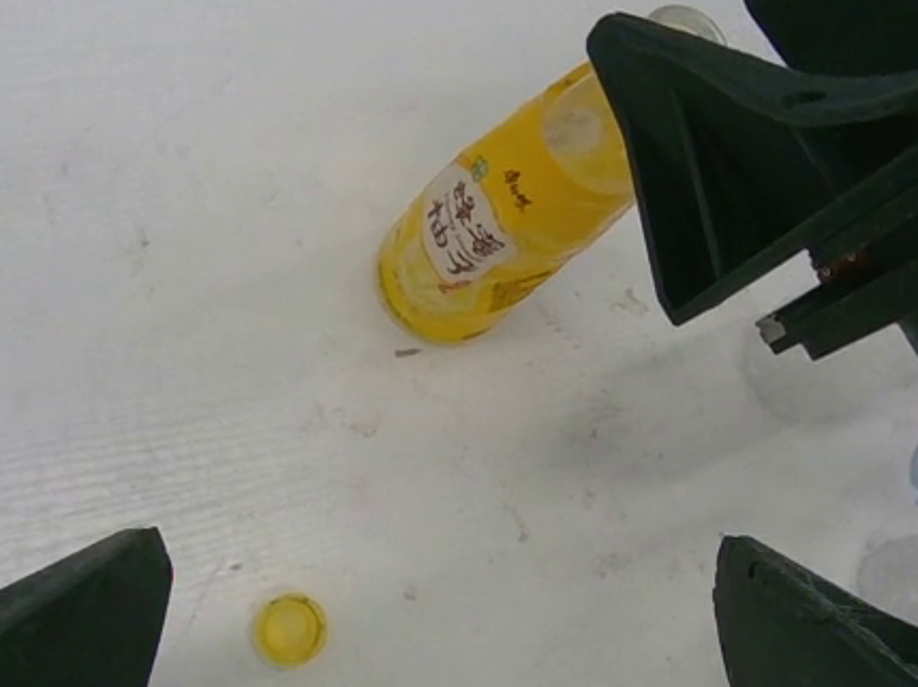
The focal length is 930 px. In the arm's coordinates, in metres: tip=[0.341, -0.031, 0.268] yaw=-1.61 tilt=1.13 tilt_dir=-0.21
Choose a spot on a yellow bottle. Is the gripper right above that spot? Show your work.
Yellow bottle: pixel (529, 197)
Spot straight below the gripper: (249, 606)
Error right in the picture: about 0.062 m
Error up in the picture: about 0.125 m
Picture right, in the arm's axes = (cos(yaw), sin(yaw)) = (cos(-1.61), sin(-1.61)) = (-0.039, -0.999)
Picture up, in the arm's axes = (-sin(yaw), cos(yaw)) = (0.999, -0.039)
Move = error right * picture right + error up * picture up = 0.062 * (-0.039, -0.999) + 0.125 * (0.999, -0.039) = (0.122, -0.067) m
New position = tip + move = (0.341, -0.031) + (0.122, -0.067) = (0.463, -0.098) m
Distance to move = sqrt(0.122^2 + (-0.067)^2) = 0.139 m
Lined up (within 0.02 m)? 0.139 >= 0.02, so no
